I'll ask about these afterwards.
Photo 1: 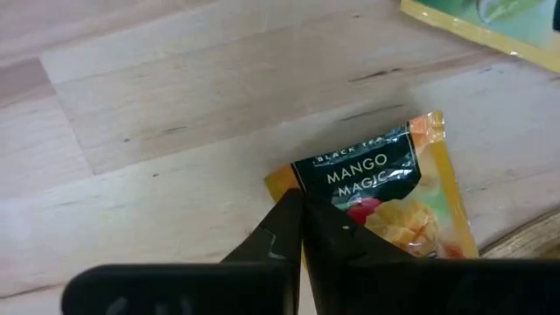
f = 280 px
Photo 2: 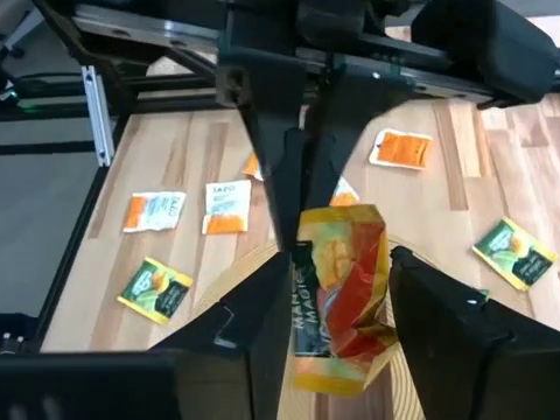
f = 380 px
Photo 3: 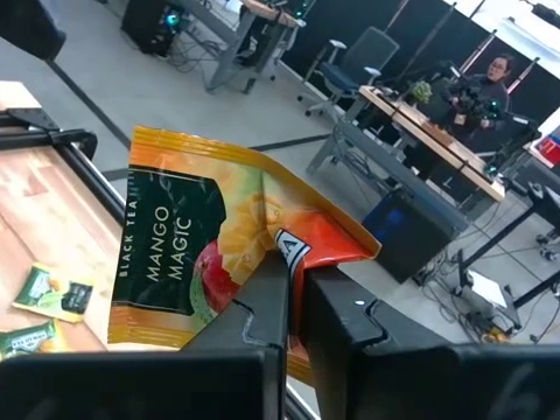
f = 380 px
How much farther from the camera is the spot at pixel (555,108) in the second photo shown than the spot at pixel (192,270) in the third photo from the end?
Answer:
492 millimetres
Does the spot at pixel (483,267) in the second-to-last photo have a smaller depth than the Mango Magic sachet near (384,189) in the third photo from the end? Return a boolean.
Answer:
False
